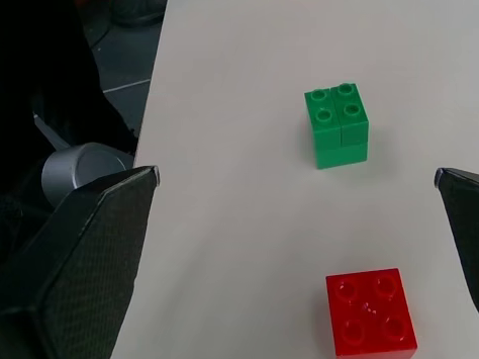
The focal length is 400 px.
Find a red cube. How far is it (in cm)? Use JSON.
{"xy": [372, 324], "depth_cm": 15.1}
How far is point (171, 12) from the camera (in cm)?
37.5
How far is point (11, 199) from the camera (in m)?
0.343
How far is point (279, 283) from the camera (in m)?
0.196
